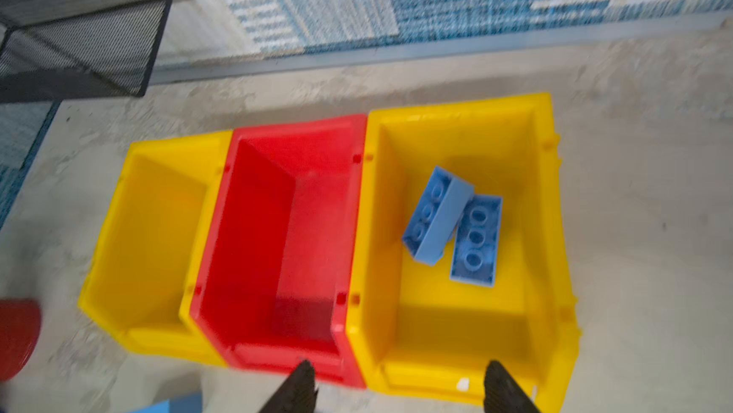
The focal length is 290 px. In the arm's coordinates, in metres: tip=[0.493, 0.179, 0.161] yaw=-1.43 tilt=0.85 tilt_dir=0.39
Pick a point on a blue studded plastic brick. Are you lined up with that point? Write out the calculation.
Blue studded plastic brick: pixel (447, 193)
Spot straight below the gripper: (440, 360)
Error right in the picture ≈ 0.010 m
Error up in the picture ≈ 0.102 m
Picture right, in the arm's axes = (cos(yaw), sin(yaw)) = (cos(-1.43), sin(-1.43)) = (0.140, -0.990)
Picture up, in the arm's axes = (-sin(yaw), cos(yaw)) = (0.990, 0.140)
Move = error right * picture right + error up * picture up = 0.010 * (0.140, -0.990) + 0.102 * (0.990, 0.140) = (0.102, 0.004) m
Target = tip + move = (0.493, 0.179) + (0.102, 0.004) = (0.595, 0.183) m
Length of the move = sqrt(0.102^2 + 0.004^2) = 0.102 m
Lined up (within 0.02 m)? 0.102 >= 0.02, so no
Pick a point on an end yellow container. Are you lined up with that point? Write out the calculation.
End yellow container: pixel (430, 327)
Spot straight below the gripper: (440, 360)
Error right in the picture ≈ -0.012 m
Error up in the picture ≈ 0.020 m
Picture right, in the arm's axes = (cos(yaw), sin(yaw)) = (cos(-1.43), sin(-1.43)) = (0.140, -0.990)
Picture up, in the arm's axes = (-sin(yaw), cos(yaw)) = (0.990, 0.140)
Move = error right * picture right + error up * picture up = -0.012 * (0.140, -0.990) + 0.020 * (0.990, 0.140) = (0.018, 0.015) m
Target = tip + move = (0.493, 0.179) + (0.018, 0.015) = (0.511, 0.194) m
Length of the move = sqrt(0.018^2 + 0.015^2) = 0.023 m
Lined up (within 0.02 m)? 0.023 >= 0.02, so no
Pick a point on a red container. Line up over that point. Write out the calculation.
Red container: pixel (270, 300)
Spot straight below the gripper: (440, 360)
Error right in the picture ≈ -0.161 m
Error up in the picture ≈ 0.040 m
Picture right, in the arm's axes = (cos(yaw), sin(yaw)) = (cos(-1.43), sin(-1.43)) = (0.140, -0.990)
Picture up, in the arm's axes = (-sin(yaw), cos(yaw)) = (0.990, 0.140)
Move = error right * picture right + error up * picture up = -0.161 * (0.140, -0.990) + 0.040 * (0.990, 0.140) = (0.017, 0.165) m
Target = tip + move = (0.493, 0.179) + (0.017, 0.165) = (0.510, 0.344) m
Length of the move = sqrt(0.017^2 + 0.165^2) = 0.166 m
Lined up to begin with (within 0.02 m)? 0.166 >= 0.02, so no
